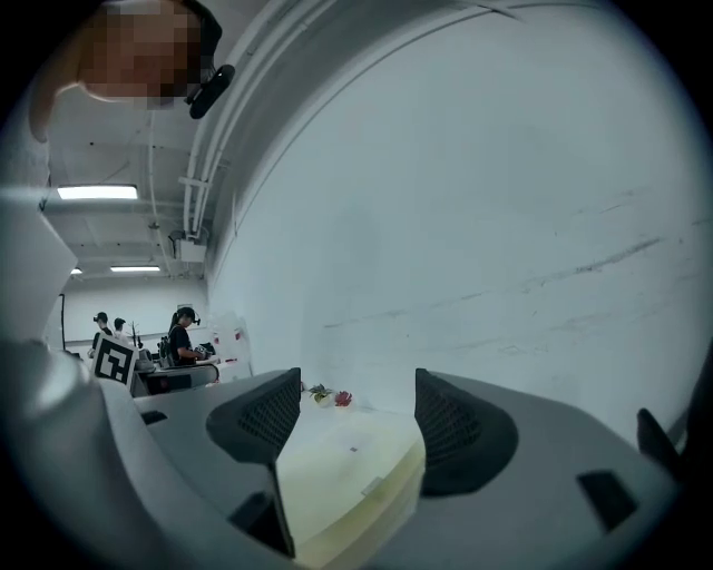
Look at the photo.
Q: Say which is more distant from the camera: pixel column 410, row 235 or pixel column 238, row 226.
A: pixel column 238, row 226
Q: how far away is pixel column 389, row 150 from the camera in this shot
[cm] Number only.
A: 43.2
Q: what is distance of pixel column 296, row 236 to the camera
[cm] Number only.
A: 73.0
